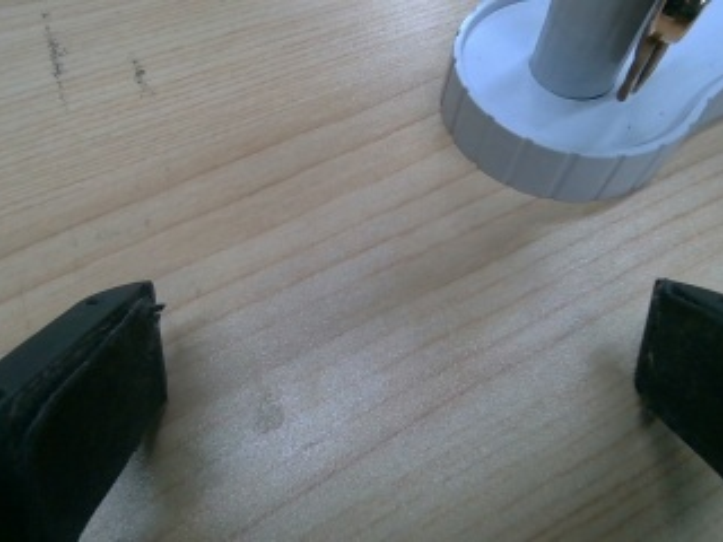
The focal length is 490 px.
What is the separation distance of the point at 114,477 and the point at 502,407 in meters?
0.07

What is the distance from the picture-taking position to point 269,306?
0.339ft

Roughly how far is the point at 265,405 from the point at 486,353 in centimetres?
4.5

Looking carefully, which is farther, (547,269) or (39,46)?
(39,46)

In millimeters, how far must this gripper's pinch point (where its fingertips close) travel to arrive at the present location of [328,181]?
32

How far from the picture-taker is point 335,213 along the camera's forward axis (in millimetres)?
114

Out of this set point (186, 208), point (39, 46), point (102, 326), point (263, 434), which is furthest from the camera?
point (39, 46)

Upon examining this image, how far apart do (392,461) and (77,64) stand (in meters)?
0.13

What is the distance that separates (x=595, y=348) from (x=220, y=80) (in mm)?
114

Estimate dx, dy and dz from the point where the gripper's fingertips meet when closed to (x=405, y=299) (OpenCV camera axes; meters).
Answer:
(0.003, -0.002, -0.009)

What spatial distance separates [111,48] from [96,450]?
11.9 cm

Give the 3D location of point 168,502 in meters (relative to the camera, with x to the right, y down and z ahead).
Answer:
(-0.035, 0.041, 0.086)

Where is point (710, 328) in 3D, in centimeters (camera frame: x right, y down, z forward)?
(5.0, 0.8, 7.2)

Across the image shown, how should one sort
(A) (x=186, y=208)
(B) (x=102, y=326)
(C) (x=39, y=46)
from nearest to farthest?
(B) (x=102, y=326) < (A) (x=186, y=208) < (C) (x=39, y=46)

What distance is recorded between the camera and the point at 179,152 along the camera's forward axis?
121 mm

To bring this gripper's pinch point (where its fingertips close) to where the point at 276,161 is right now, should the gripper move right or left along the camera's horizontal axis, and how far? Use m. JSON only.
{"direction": "left", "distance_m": 0.027}

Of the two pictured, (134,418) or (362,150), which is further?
(362,150)

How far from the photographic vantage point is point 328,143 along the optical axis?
123 millimetres

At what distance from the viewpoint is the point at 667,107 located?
114mm

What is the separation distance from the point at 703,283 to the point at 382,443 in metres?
0.08

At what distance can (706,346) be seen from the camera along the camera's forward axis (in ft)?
0.24

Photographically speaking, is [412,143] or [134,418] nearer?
[134,418]

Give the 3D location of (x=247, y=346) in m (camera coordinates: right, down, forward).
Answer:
(-0.023, 0.015, 0.099)

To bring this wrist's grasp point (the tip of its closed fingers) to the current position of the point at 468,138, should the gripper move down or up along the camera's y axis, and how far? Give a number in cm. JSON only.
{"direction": "up", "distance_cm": 3.9}

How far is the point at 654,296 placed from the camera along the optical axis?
82mm

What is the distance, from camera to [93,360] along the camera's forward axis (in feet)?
0.21

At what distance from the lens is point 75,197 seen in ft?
0.38
